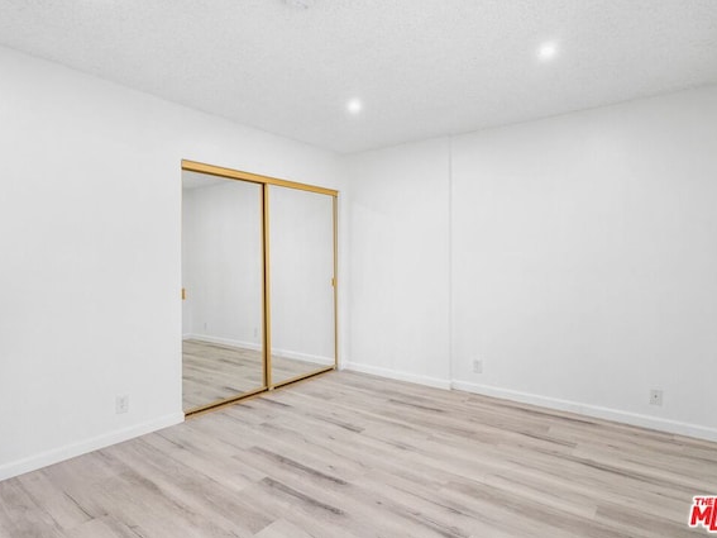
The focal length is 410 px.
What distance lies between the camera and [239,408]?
12.0 feet

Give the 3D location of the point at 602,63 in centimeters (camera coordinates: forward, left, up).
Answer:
(275, -159, 134)

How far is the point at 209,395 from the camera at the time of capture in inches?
145

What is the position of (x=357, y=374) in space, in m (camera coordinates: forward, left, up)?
(4.87, 0.02, -1.24)

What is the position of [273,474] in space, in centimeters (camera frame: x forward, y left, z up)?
(253, 53, -127)

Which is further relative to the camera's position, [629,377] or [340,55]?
[629,377]

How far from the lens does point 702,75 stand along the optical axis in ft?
9.66

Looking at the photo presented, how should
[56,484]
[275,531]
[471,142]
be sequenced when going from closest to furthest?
1. [275,531]
2. [56,484]
3. [471,142]

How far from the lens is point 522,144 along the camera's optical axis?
12.7 ft

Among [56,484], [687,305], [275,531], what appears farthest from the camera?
[687,305]

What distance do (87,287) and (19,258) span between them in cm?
42

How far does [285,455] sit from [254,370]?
1478mm

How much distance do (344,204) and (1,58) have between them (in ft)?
11.0

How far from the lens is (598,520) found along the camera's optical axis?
2.11 metres

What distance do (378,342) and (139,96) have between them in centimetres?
337

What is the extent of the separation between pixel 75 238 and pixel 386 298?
3.06 m

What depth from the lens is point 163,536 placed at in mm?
1948

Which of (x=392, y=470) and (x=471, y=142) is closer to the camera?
(x=392, y=470)

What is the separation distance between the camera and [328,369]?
4936 millimetres

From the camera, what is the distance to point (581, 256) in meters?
3.59

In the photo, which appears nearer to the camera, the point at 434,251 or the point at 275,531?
the point at 275,531

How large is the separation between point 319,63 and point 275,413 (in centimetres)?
278

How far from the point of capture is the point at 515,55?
2.61 metres
